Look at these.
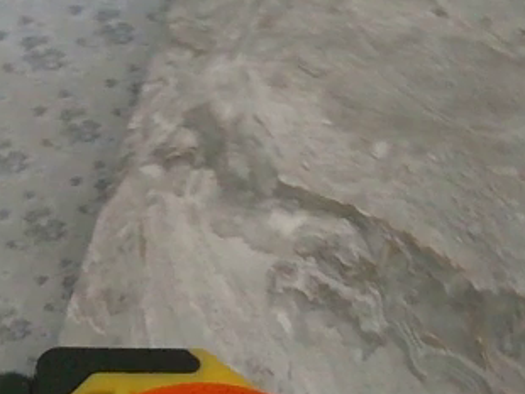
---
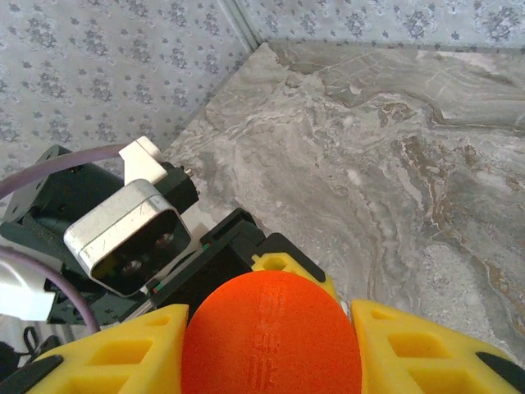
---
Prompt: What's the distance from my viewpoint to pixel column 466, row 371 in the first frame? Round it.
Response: 30 cm

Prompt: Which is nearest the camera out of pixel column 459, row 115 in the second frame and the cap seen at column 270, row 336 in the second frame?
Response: the cap seen at column 270, row 336 in the second frame

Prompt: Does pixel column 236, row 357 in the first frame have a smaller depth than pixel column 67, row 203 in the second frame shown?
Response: no

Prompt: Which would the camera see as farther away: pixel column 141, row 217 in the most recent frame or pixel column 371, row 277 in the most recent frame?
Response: pixel column 371, row 277 in the most recent frame

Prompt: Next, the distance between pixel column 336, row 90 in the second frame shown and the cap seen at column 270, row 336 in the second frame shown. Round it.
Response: 54 cm

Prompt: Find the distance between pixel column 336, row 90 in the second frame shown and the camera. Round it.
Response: 56 cm

